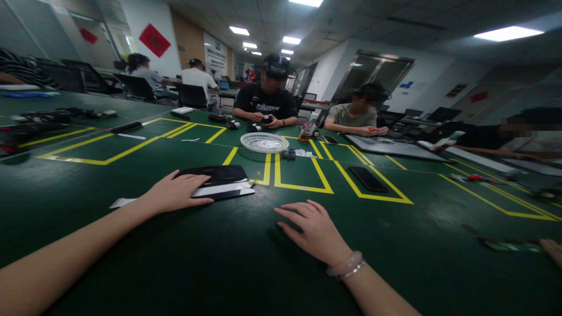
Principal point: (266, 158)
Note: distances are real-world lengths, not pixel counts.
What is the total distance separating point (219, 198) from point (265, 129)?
0.703 metres

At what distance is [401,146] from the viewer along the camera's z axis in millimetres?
958

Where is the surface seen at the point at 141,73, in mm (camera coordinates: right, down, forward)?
(-1786, -1624, 2020)

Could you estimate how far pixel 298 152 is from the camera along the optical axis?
2.227 ft

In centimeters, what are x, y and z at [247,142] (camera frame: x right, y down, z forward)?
(-8.3, -9.7, 64.2)

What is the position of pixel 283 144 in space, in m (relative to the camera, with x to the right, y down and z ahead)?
(0.085, -0.089, 0.663)

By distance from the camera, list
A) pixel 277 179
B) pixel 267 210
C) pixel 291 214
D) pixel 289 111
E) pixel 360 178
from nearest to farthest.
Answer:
pixel 291 214, pixel 267 210, pixel 277 179, pixel 360 178, pixel 289 111

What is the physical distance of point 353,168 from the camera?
612 mm

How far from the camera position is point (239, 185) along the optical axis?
409mm

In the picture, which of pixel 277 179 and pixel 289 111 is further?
pixel 289 111

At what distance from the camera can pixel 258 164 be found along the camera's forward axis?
539 mm

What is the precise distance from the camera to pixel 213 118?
0.906m

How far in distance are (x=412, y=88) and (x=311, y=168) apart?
21.270 feet

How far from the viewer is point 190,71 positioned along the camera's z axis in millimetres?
2067

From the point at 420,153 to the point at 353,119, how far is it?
0.618 m

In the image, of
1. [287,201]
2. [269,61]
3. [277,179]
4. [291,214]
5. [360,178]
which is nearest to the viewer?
[291,214]

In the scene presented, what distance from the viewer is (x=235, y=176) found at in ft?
1.473

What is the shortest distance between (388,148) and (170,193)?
3.838 feet

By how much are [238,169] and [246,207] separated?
178mm

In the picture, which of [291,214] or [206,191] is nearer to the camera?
[291,214]

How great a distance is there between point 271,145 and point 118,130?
669mm

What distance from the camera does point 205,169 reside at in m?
0.434

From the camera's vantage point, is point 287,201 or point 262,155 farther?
point 262,155
